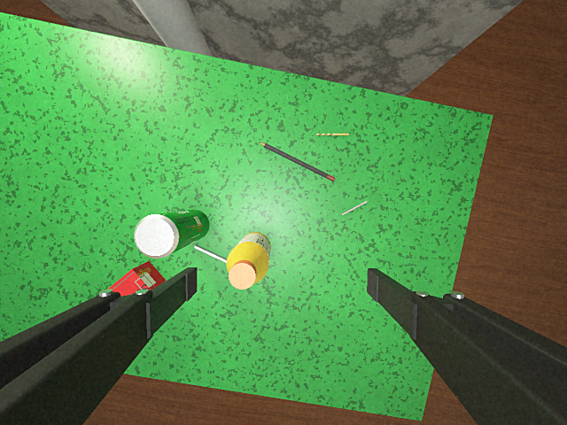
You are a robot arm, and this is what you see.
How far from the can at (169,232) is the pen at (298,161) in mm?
Approx. 230 millimetres.
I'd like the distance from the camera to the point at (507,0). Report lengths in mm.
Approx. 409 millimetres.
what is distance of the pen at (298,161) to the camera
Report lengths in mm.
Approx. 397 millimetres.
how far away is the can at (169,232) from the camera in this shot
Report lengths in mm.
Approx. 273 millimetres.
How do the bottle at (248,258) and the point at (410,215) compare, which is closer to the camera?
The bottle at (248,258).
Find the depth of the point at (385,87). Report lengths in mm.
Approx. 750 millimetres.
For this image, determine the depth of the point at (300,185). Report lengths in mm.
Approx. 407 millimetres.
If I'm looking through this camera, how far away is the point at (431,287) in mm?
Approx. 424 millimetres.
